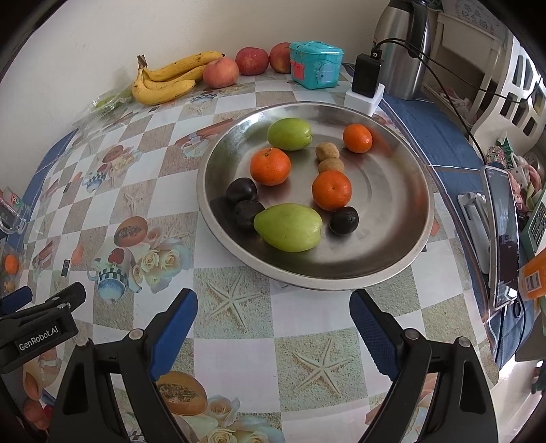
Compared with point column 306, row 406, is point column 390, row 165 farther from the camera?
Answer: Yes
Could you estimate how far point column 437, row 246 is from the camera? Answer in a sentence.
Answer: As far as I can tell, point column 437, row 246 is 169 mm from the camera.
Point column 235, row 275: less than 300 mm from camera?
Answer: Yes
At what distance from the camera does point column 313, row 350 appear? Answer in a sentence.
Answer: In camera coordinates, point column 313, row 350 has a depth of 140 mm.
Estimate depth: point column 173, row 192. Answer in a sentence.
Answer: In camera coordinates, point column 173, row 192 has a depth of 218 mm.
